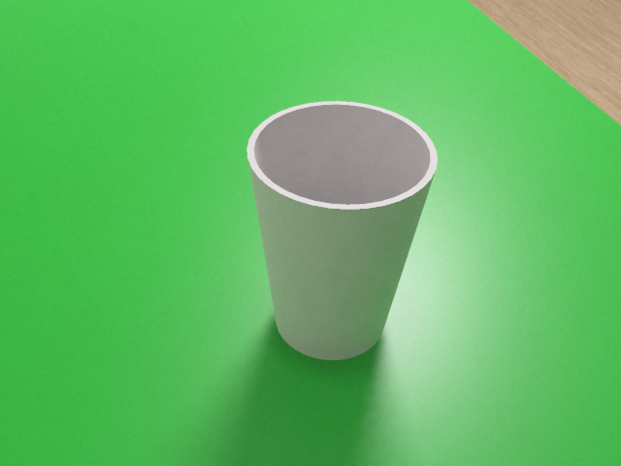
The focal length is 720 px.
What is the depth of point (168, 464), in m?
0.31
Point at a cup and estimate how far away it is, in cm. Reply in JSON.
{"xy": [337, 245], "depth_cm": 29.5}
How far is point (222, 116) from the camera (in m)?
0.53
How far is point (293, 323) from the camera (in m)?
0.35
